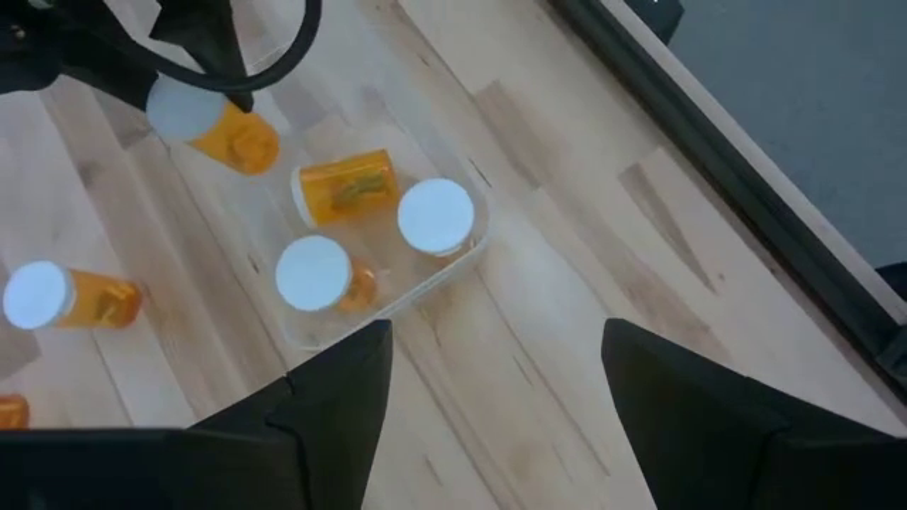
**I need the approach-axis distance from the fingertips to the bottle @ (214, 126). I need it in cm. Answer in JSON.**
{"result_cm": 16.7}

**Before grasping the bottle @ (214, 126), should you move the gripper right? Answer in JSON.**
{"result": false}

